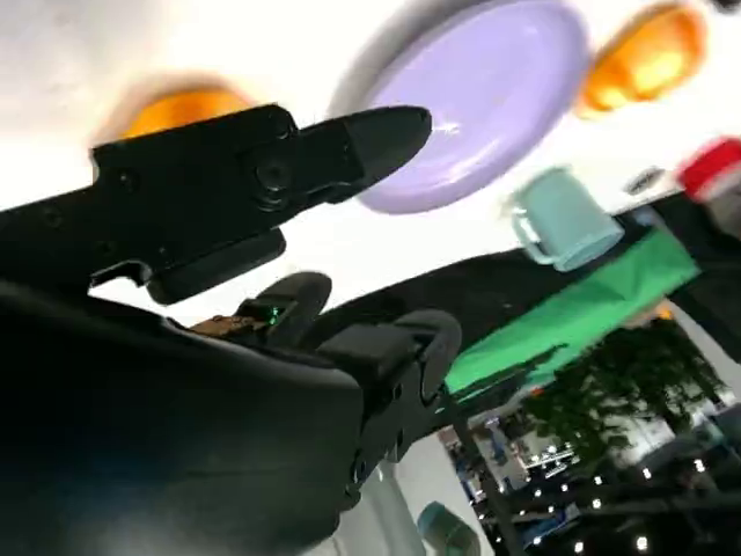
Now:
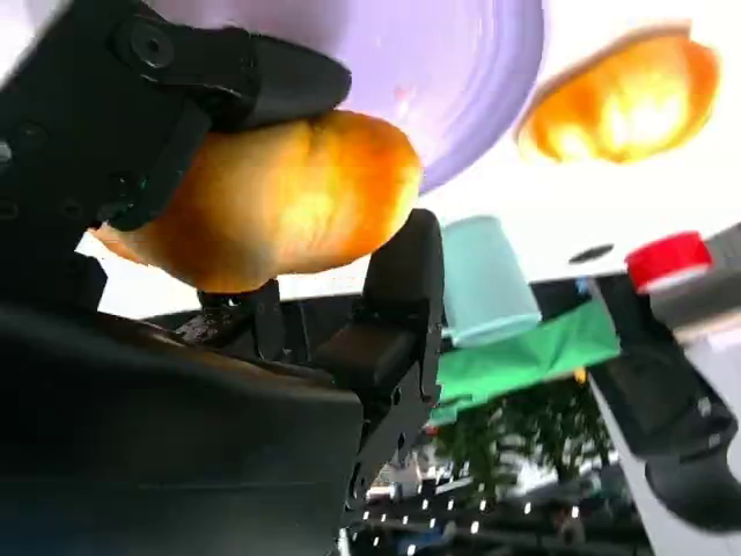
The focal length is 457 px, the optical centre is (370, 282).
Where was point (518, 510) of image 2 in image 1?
[637, 477]
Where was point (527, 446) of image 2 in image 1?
[629, 404]
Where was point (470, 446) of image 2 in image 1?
[570, 417]
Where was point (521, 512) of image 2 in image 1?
[642, 479]
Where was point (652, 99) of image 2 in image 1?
[661, 53]
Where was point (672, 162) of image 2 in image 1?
[690, 88]
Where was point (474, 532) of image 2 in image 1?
[597, 509]
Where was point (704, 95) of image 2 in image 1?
[694, 41]
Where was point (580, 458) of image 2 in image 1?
[689, 403]
